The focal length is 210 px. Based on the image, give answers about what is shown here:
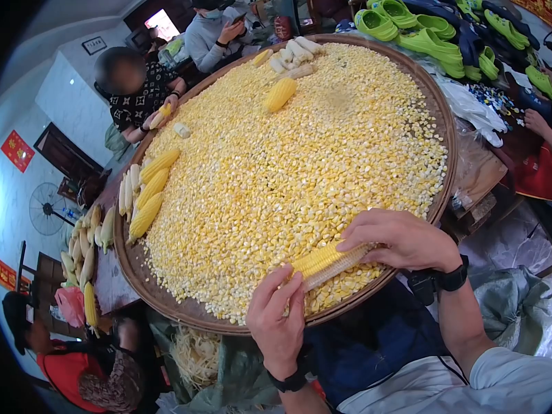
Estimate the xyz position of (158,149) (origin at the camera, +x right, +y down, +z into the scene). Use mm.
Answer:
(-545, -253, 836)

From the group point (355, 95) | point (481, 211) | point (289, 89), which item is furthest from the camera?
point (289, 89)

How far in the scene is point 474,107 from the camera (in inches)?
13.18

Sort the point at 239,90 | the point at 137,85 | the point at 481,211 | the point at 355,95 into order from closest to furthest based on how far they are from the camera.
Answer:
the point at 481,211 < the point at 355,95 < the point at 239,90 < the point at 137,85

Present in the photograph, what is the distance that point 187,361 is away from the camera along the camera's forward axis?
21.91 inches

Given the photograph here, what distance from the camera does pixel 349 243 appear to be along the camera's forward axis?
0.278 metres

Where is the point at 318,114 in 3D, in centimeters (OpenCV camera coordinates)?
(11.6, -26.2, 54.9)

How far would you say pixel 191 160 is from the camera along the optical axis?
681 mm

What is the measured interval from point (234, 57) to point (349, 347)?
146.0cm

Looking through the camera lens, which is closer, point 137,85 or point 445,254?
point 445,254

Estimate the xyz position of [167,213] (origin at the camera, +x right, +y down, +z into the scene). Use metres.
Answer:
(-0.344, 0.022, 0.604)

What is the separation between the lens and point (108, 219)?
0.770 metres

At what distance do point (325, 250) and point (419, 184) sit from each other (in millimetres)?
233

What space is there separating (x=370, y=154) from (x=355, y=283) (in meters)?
0.275

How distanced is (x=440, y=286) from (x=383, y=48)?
29.63 inches

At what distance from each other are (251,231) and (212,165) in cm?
26.5

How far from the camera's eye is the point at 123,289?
61.3 cm

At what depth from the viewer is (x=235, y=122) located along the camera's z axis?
67.1 centimetres

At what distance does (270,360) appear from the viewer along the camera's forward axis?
255mm

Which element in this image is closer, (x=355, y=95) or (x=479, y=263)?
(x=355, y=95)

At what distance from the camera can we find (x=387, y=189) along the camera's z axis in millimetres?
368

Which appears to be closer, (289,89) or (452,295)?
(452,295)

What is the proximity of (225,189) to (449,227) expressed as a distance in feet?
2.015
